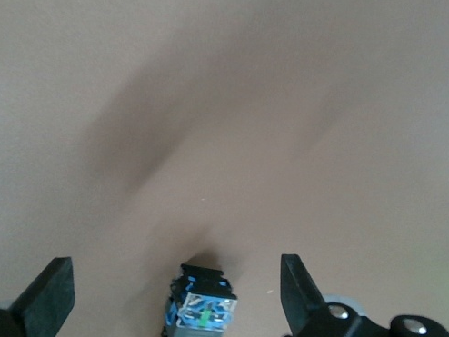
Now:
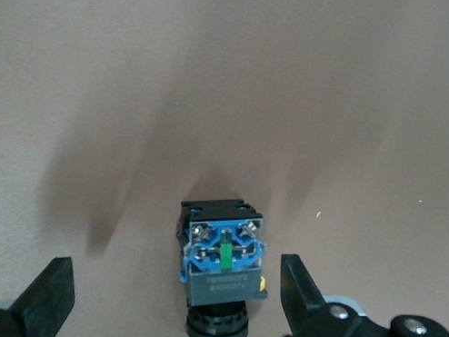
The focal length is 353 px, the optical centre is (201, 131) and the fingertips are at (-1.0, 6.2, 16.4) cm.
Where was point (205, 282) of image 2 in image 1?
[185, 332]
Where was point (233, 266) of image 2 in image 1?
[206, 325]
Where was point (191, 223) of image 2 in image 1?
[189, 293]
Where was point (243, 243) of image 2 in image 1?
[217, 311]
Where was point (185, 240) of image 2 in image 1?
[180, 301]
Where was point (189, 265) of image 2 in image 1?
[178, 318]
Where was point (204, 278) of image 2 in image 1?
[185, 330]
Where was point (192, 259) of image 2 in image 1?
[182, 316]
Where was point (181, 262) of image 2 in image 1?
[168, 307]
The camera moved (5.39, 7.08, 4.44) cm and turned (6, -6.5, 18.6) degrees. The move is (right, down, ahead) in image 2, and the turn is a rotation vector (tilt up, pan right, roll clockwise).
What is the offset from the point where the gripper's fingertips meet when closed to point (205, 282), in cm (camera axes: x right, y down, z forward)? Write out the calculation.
In image 1: (185, 332)
Lens distortion: small
Without the rotation = (185, 332) rotated by (-6, 6.5, -18.6) degrees = (301, 374)
Disparity in x = 301 − 205 = 96 px
Pixels from centre = 301 − 201 = 100 px
Depth = (focal length × move right − pixels from centre × move ahead) / disparity = (353 × 5.39 − 100 × 4.44) / 96 = (1902.67 − 444) / 96 = 1458.67 / 96 = 15.2 cm
Right of the camera = (x − centre x) × depth / focal length = (205 − 201) × 15.2 / 353 = 0.2 cm
Down from the camera = (y − centre y) × depth / focal length = (282 − 131) × 15.2 / 353 = 6.5 cm
From the fingertips = (right, down, depth) − fingertips = (0.2, 6.5, 15.2) − (-1.0, 6.2, 16.4) = (1.2, 0.3, -1.2) cm
Would closing now pinch that exact spot? yes
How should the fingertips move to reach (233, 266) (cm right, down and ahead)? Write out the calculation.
In image 1: (206, 325)
Lens distortion: small
Without the rotation = (206, 325) rotated by (-6, 6.5, -18.6) degrees = (321, 360)
Disparity in y = 360 − 266 = 94 px
Pixels from centre = 360 − 131 = 229 px
Depth = (focal length × move down − pixels from centre × move ahead) / disparity = (353 × 7.08 − 229 × 4.44) / 94 = (2499.24 − 1016.76) / 94 = 1482.48 / 94 = 15.8 cm
Right of the camera = (x − centre x) × depth / focal length = (233 − 201) × 15.8 / 353 = 1.4 cm
Down from the camera = (y − centre y) × depth / focal length = (266 − 131) × 15.8 / 353 = 6.0 cm
From the fingertips = (right, down, depth) − fingertips = (1.4, 6.0, 15.8) − (-1.0, 6.2, 16.4) = (2.4, -0.2, -0.6) cm
Would closing now pinch that exact spot? maybe
